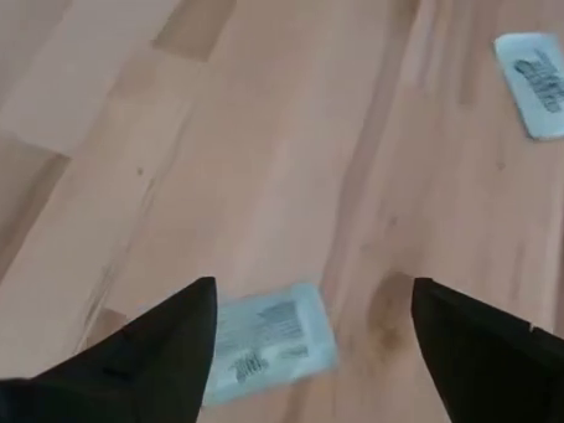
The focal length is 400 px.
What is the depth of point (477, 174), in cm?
18.1
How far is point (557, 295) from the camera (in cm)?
16.3
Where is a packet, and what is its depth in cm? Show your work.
Location: (265, 340)
Edge pixels: (245, 296), (273, 386)
Apparent size = √((273 - 245)² + (386 - 296)²) = 94 px
Real size ≈ 3.5 cm
Depth = focal length · real size / apparent size = 400 · 3.5 / 94 = 14.9 cm
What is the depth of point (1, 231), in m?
0.164
